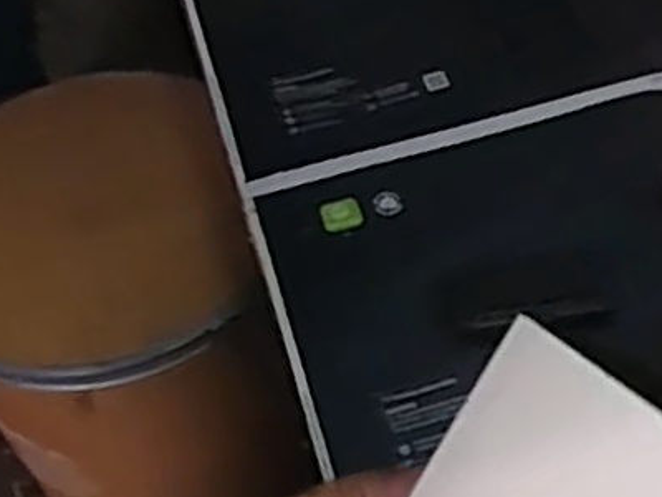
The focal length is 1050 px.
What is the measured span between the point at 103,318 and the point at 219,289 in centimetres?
11.0

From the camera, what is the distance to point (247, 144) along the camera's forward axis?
0.78m

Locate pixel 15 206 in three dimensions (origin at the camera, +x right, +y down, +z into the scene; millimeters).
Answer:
(-300, -40, 1043)

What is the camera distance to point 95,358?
0.96 m

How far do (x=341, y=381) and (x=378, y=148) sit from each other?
0.18 meters

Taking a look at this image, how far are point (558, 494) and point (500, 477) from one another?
0.02 m

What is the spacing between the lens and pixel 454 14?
1.00m

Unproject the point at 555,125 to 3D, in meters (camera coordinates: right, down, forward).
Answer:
(0.165, -0.091, 0.758)

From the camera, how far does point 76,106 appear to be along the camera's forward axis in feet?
3.64

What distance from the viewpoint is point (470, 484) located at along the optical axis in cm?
37.7

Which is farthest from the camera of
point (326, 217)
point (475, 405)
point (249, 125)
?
point (249, 125)

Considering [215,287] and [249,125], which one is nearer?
[249,125]

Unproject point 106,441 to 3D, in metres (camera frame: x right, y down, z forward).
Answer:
(-0.219, 0.190, 1.059)

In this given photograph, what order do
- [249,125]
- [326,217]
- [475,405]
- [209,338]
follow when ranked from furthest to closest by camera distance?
1. [209,338]
2. [249,125]
3. [326,217]
4. [475,405]

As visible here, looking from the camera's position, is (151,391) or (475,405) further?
(151,391)

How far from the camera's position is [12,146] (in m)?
1.08

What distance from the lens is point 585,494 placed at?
1.138ft

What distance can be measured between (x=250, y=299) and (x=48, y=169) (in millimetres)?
269

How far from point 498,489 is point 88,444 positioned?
764 mm

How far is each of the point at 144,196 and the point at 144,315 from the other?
130 mm

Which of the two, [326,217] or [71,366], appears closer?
[326,217]

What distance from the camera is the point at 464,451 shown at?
14.95 inches

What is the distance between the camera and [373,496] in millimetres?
401
